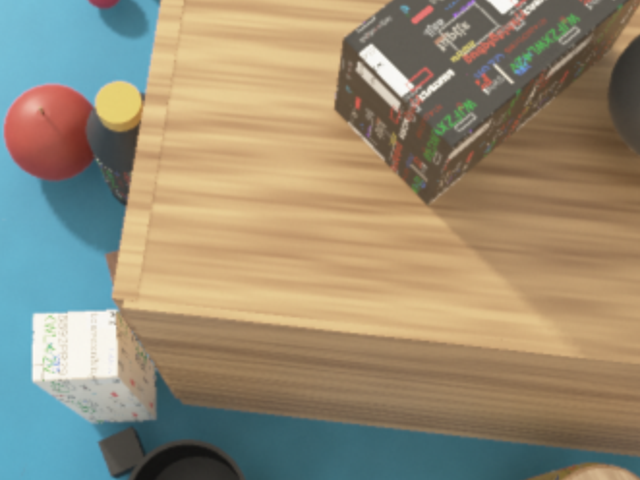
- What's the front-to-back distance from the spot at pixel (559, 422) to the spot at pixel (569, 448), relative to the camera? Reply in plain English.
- In this image, the spot at pixel (569, 448) is behind the spot at pixel (559, 422) by roughly 10.4 centimetres.
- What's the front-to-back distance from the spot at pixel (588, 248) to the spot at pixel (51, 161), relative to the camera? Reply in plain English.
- In this image, the spot at pixel (51, 161) is behind the spot at pixel (588, 248) by roughly 26.0 centimetres.
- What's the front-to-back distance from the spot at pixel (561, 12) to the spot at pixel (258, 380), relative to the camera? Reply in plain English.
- In this image, the spot at pixel (258, 380) is behind the spot at pixel (561, 12) by roughly 17.0 centimetres.
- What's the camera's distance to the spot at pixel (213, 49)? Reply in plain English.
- Measured from the camera, the spot at pixel (213, 49) is 46.8 centimetres away.
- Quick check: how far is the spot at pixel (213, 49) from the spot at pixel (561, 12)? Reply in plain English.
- The actual distance between the spot at pixel (213, 49) and the spot at pixel (561, 12) is close to 16.2 centimetres.
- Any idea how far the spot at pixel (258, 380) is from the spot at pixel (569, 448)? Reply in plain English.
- A straight line from the spot at pixel (258, 380) to the spot at pixel (569, 448) would be 26.2 centimetres long.
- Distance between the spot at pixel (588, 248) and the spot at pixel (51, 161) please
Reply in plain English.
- The distance separating the spot at pixel (588, 248) and the spot at pixel (51, 161) is roughly 41.5 centimetres.
